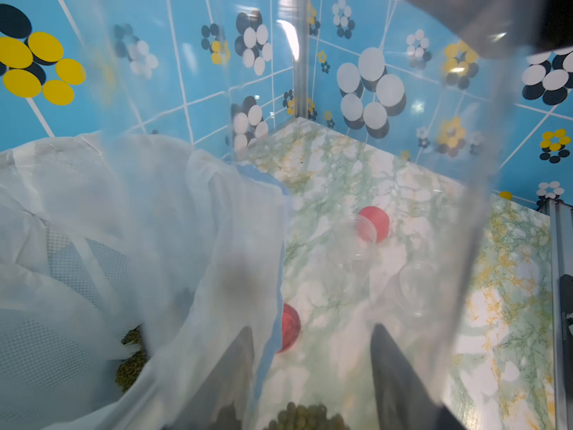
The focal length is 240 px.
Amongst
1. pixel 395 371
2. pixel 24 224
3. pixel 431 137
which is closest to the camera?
pixel 395 371

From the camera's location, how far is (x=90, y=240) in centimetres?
28.4

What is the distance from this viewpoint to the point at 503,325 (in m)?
0.360

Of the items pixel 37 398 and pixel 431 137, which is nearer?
pixel 37 398

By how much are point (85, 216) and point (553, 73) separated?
768 millimetres

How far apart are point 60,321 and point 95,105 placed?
12.62 inches

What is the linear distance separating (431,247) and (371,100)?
0.418m

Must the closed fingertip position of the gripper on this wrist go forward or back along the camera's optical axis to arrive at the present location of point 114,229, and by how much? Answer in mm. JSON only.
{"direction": "forward", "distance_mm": 197}

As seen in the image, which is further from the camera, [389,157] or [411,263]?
[389,157]

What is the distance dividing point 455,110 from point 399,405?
669 millimetres

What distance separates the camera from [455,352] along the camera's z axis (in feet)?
1.121

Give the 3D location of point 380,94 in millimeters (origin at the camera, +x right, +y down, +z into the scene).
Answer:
(263, -313, 629)

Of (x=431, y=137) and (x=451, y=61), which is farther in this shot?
(x=431, y=137)

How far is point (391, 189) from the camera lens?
1.855 ft

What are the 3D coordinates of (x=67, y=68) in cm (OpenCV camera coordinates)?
(-32.2, -20.3, 37.7)

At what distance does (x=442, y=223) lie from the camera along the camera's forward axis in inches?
19.38

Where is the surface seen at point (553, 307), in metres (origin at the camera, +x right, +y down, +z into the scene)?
(0.449, 0.146, 0.370)

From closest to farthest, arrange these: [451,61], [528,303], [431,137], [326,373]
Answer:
[326,373] < [528,303] < [451,61] < [431,137]

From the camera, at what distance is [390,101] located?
0.625 m

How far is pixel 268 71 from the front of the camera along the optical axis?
64.2 centimetres

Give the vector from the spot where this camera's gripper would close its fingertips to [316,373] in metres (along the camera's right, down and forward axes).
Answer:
(0.034, 0.159, 0.242)

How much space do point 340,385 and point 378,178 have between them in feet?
1.413

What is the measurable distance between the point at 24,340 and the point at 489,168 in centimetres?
83.8

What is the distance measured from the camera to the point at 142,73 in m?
0.439

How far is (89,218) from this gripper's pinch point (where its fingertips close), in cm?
27.4

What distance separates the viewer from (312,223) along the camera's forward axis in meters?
0.504

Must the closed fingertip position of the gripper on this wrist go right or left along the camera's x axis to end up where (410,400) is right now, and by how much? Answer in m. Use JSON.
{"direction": "right", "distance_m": 0.023}
